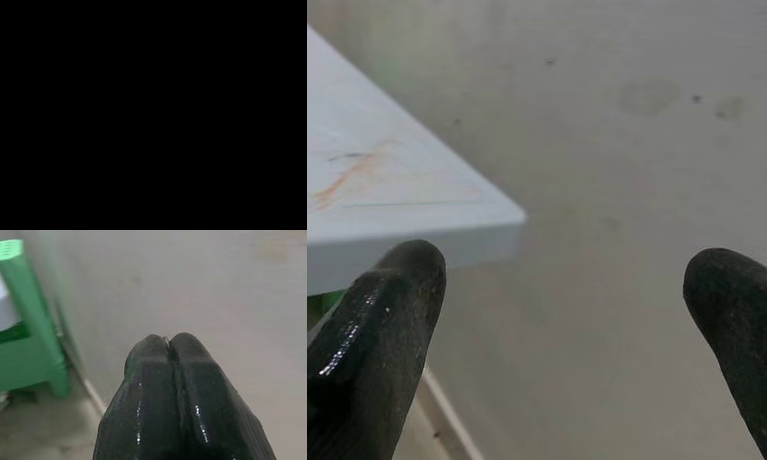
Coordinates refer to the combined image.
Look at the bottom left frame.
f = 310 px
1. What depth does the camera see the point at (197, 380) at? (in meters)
Approximately 0.068 meters.
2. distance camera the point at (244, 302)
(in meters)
The point at (244, 302) sits about 0.298 meters away.
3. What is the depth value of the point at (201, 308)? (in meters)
About 0.362 meters.
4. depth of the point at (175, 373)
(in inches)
I'd estimate 2.9 inches.
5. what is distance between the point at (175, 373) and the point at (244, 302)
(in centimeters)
roughly 24.4 centimeters
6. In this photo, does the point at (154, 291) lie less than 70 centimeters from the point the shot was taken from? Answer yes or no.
yes
